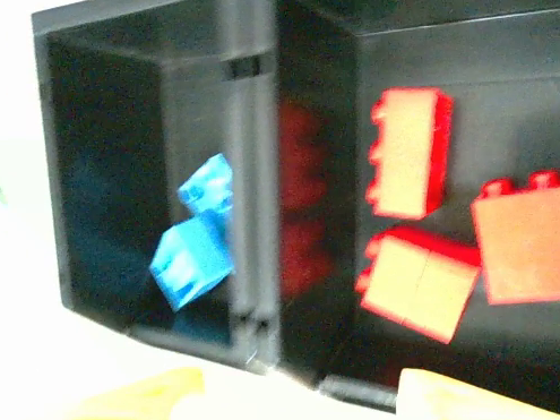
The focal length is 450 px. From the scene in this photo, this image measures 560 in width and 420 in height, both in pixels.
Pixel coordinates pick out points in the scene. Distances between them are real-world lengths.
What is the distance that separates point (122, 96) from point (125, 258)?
0.292 feet

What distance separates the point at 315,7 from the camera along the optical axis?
16.6 centimetres

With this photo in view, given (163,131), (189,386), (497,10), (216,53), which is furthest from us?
(163,131)

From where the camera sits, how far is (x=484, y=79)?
0.596ft

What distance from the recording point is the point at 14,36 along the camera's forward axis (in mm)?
342

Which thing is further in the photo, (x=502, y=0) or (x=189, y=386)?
(x=502, y=0)

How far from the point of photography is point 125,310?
0.26 m

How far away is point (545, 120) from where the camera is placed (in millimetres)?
172

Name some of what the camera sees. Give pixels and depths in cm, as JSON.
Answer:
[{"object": "containers", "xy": [258, 105], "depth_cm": 15.1}]

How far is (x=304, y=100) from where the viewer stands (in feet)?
0.55

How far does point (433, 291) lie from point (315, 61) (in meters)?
0.10

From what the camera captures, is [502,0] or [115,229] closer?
[502,0]

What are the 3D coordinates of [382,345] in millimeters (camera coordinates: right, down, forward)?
(50, 66, 212)

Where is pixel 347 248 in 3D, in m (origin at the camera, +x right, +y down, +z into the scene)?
(0.032, 0.018, 0.209)

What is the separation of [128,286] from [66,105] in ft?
0.34

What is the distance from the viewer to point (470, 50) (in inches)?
7.21

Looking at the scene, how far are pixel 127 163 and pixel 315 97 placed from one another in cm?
12.6

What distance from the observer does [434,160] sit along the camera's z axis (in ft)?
0.57
